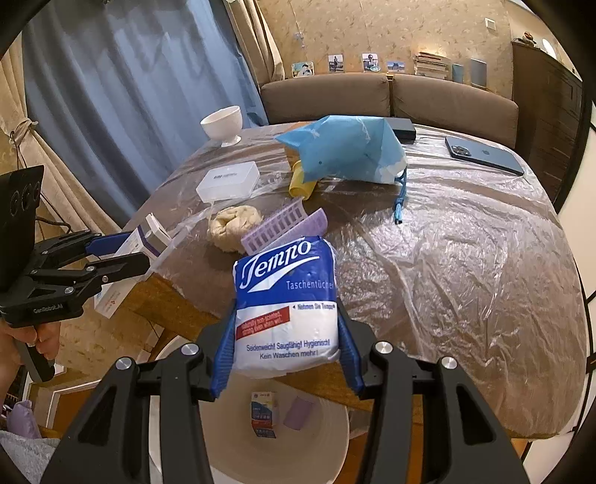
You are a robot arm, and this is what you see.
[request] In this picture, how far from the camera is the surface at (127, 96)?
[a] 371 millimetres
[b] 213 millimetres
[c] 1122 millimetres
[d] 645 millimetres
[reply] [d]
[request] From the camera's point of view, is the surface at (129, 329) more than 1800 millimetres away?
[a] Yes
[b] No
[reply] [b]
[request] What distance separates the surface at (351, 69) from the camera?
[a] 840 millimetres
[b] 1268 millimetres
[reply] [b]
[request] distance camera the surface at (437, 172)
[a] 71 millimetres
[b] 243 millimetres
[c] 131 millimetres
[reply] [b]
[request] For this photo, is the surface at (355, 179) or the surface at (129, 164) closer to the camera?
[a] the surface at (355, 179)
[b] the surface at (129, 164)
[reply] [a]
[request] 2000 millimetres — is the surface at (413, 76) closer than that to the camera?
[a] No
[b] Yes
[reply] [b]
[request] How far from the surface at (437, 172) is the surface at (129, 164)?
[a] 1059 millimetres
[b] 2301 millimetres
[c] 5001 millimetres
[reply] [a]
